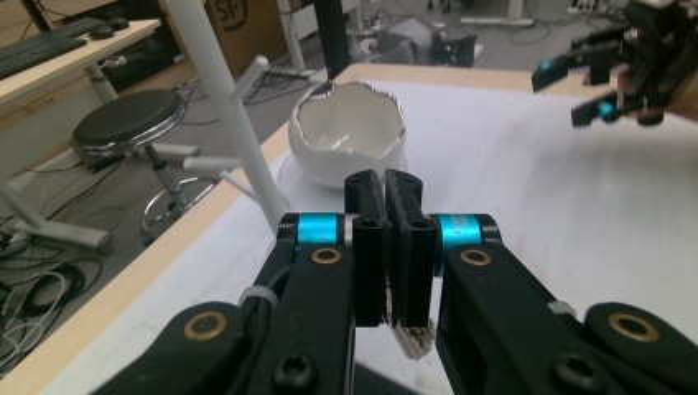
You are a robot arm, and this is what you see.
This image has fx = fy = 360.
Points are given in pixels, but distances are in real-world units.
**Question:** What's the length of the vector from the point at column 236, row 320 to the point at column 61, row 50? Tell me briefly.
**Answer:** The distance is about 1.60 m.

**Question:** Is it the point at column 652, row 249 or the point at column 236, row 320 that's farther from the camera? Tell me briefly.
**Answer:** I think the point at column 652, row 249.

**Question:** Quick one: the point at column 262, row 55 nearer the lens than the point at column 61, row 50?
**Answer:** No.

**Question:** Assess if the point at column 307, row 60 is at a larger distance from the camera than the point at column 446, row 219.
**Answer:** Yes.

